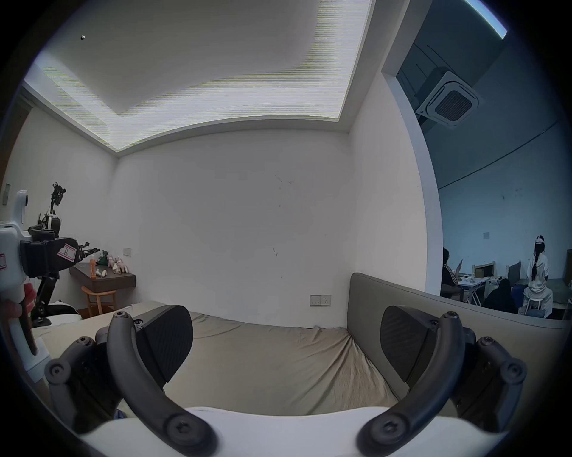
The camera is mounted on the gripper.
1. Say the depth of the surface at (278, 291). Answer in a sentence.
Its depth is about 1.4m.
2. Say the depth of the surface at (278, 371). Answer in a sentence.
Its depth is about 0.7m.
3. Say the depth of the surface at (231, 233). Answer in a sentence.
Its depth is about 1.4m.
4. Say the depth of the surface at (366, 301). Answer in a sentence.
Its depth is about 0.9m.
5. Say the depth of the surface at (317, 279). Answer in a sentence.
Its depth is about 1.4m.
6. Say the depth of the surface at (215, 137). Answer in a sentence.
Its depth is about 1.6m.
